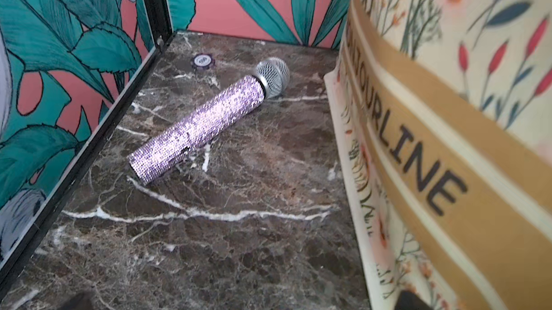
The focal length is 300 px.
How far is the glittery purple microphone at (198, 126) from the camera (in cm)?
37.0
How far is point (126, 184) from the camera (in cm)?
34.5
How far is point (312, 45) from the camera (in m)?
0.551
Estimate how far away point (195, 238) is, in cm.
30.5
